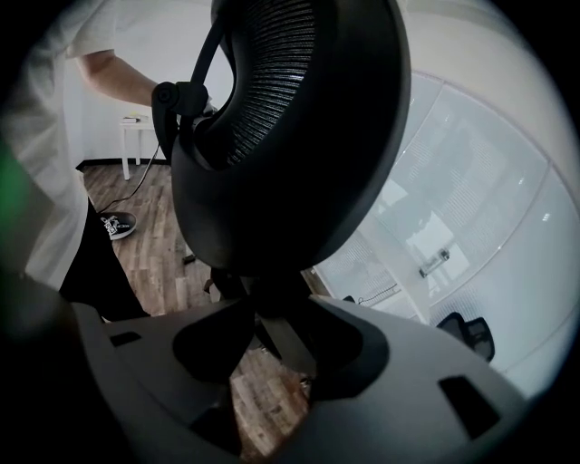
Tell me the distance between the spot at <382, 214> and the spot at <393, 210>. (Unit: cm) 10.2 centimeters.
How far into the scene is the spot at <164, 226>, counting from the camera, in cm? 110.5 centimeters.
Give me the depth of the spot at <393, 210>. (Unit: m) 1.014 meters.
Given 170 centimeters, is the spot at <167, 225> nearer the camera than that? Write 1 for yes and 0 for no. 1
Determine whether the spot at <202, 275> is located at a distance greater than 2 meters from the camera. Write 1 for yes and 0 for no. 0
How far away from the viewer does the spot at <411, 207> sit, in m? 0.895 meters.
